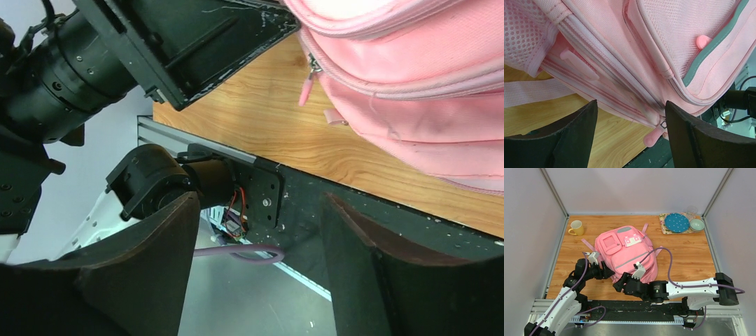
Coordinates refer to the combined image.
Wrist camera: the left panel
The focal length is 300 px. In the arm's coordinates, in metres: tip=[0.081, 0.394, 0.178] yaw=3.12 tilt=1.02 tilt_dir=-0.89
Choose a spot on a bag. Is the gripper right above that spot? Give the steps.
Bag: at (441, 77)
Spot straight below the gripper: (393, 164)
Offset right in the image ≈ 0.070 m
Offset up in the image ≈ 0.057 m
Image right, in the arm's axes = (cos(yaw), sin(yaw)) = (cos(3.12), sin(3.12)) = (-1.000, 0.022)
Image up, in the arm's axes = (-sin(yaw), cos(yaw)) = (-0.022, -1.000)
Move = offset right × image right + offset up × image up = 0.070 × (-1.000, 0.022) + 0.057 × (-0.022, -1.000) = (-0.071, -0.055) m
New position = tip + move = (0.081, 0.394) + (-0.071, -0.055) = (0.010, 0.339) m
Distance to move = √((-0.071)² + (-0.055)²) = 0.090 m
Lined up (within 0.02 m)? 0.090 ≥ 0.02, so no
